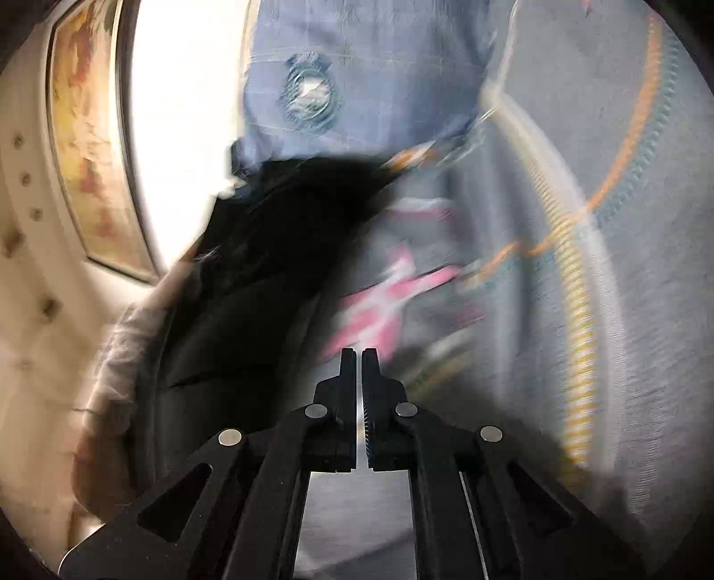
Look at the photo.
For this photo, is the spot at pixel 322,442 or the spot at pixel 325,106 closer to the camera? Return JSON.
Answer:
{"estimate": "spot at pixel 322,442"}
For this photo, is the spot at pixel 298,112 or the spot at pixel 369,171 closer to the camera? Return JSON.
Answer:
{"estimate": "spot at pixel 369,171"}
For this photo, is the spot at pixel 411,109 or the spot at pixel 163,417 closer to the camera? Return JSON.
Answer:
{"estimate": "spot at pixel 163,417"}
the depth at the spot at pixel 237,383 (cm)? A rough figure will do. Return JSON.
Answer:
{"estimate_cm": 16}
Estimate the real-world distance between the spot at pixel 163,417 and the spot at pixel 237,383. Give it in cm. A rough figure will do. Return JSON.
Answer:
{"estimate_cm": 6}
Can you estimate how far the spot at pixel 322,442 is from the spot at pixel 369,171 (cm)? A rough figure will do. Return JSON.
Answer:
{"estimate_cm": 34}
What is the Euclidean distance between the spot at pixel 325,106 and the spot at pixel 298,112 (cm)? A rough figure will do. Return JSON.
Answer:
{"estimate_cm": 6}
